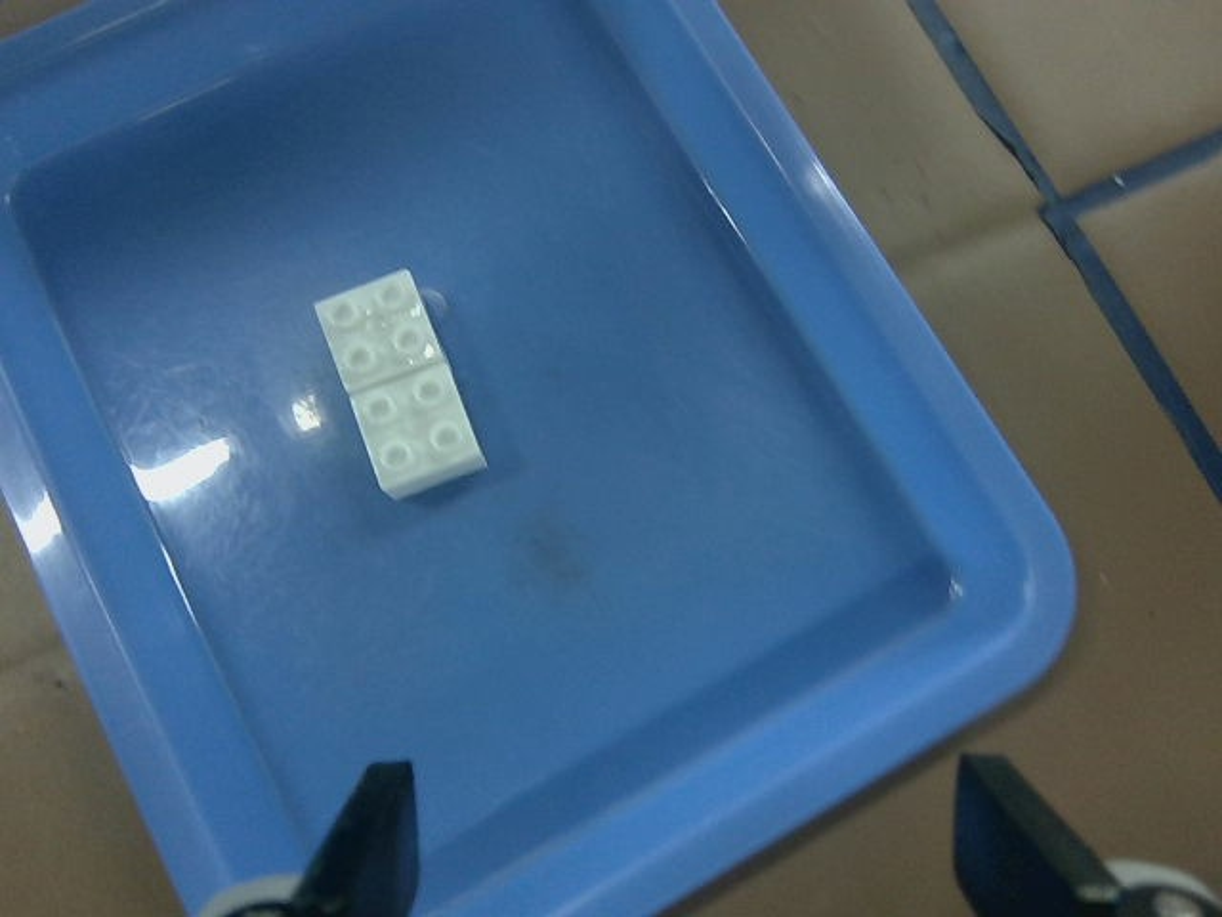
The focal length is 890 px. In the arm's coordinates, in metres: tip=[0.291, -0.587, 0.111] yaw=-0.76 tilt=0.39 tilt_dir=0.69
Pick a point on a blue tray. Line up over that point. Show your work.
Blue tray: pixel (749, 558)
Where the gripper would land: (638, 751)
Gap right in the picture ≈ 0.038 m
Gap up in the picture ≈ 0.058 m
Picture right, in the arm's axes = (cos(yaw), sin(yaw)) = (cos(-0.76), sin(-0.76)) = (0.725, -0.689)
Picture up, in the arm's axes = (-sin(yaw), cos(yaw)) = (0.689, 0.725)
Move = gap right * picture right + gap up * picture up = 0.038 * (0.725, -0.689) + 0.058 * (0.689, 0.725) = (0.068, 0.016) m
Target = tip + move = (0.291, -0.587) + (0.068, 0.016) = (0.359, -0.571) m
Distance to move = sqrt(0.068^2 + 0.016^2) = 0.070 m
Lined up to begin with (within 0.02 m)? 0.070 >= 0.02, so no
